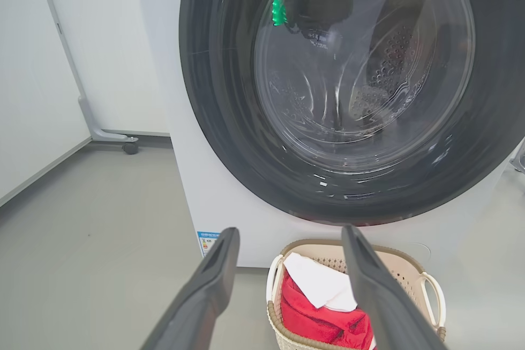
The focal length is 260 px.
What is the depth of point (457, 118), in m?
0.36
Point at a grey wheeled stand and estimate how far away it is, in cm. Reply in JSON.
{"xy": [100, 135], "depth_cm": 114.9}
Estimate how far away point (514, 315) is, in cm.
55.2
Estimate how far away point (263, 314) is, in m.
0.55
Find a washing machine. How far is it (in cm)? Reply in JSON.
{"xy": [353, 106], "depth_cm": 42.8}
